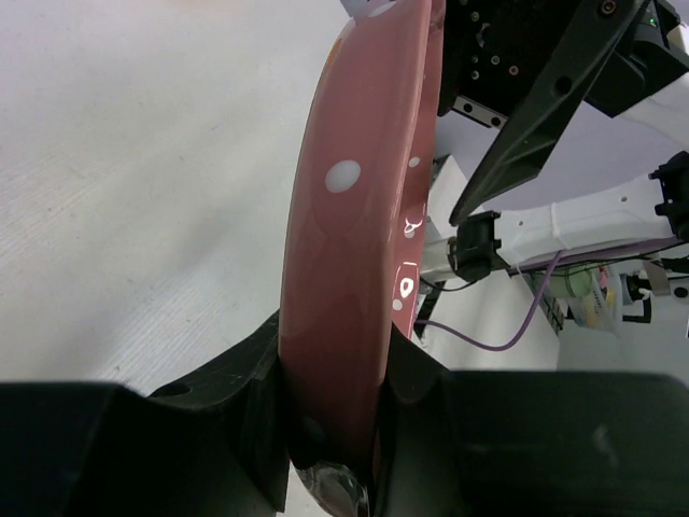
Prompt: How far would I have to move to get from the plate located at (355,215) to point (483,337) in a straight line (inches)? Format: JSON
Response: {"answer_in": 32.0}

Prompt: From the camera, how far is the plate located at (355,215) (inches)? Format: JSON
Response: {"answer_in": 3.1}

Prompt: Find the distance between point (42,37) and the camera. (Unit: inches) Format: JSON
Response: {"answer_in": 14.6}

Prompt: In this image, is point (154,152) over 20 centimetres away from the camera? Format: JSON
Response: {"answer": true}

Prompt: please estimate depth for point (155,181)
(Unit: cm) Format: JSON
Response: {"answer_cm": 41.9}

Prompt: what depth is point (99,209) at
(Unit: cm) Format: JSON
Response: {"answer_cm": 37.6}

